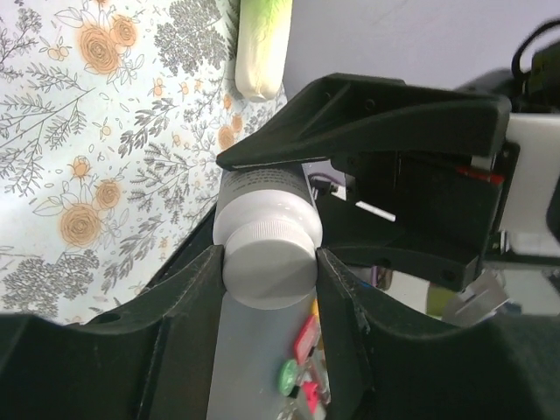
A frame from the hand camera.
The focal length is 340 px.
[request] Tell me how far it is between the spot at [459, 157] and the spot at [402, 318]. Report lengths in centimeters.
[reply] About 11.9 cm.
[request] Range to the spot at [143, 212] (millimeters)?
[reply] About 392 mm.
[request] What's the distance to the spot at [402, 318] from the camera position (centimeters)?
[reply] About 7.3 cm.
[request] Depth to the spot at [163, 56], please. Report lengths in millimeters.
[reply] About 404 mm.
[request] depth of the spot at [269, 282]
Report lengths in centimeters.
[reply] About 13.9 cm.
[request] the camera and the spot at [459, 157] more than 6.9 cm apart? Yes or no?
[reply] Yes.
